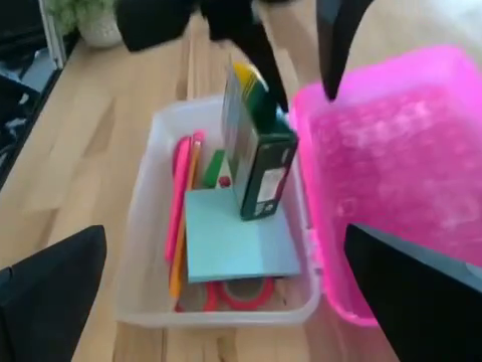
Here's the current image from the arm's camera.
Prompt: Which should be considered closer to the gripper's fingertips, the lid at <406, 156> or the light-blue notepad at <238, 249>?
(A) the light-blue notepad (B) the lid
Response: (A)

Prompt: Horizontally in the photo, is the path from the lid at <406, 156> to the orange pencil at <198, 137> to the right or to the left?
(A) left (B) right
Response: (A)

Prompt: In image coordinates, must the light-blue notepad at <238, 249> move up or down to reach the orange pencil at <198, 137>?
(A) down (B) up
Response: (B)

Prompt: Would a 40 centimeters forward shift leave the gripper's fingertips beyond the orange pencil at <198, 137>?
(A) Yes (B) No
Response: (A)

